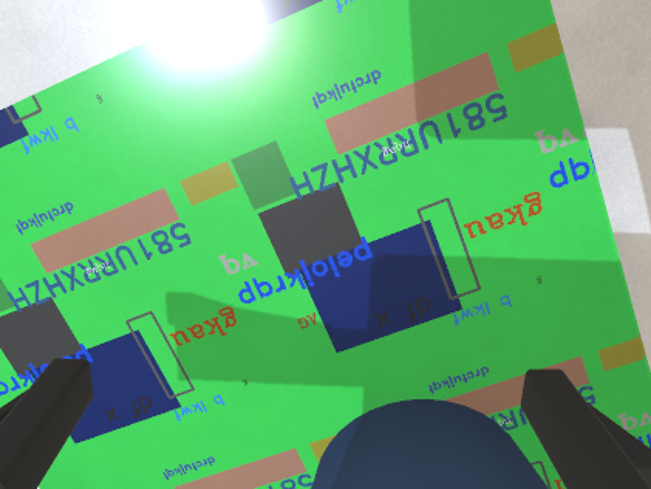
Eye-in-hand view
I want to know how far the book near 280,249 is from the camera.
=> 13.3 cm.
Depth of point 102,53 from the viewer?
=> 14.8 cm.
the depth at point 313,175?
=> 12.7 cm.
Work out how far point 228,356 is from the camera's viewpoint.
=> 14.2 cm.
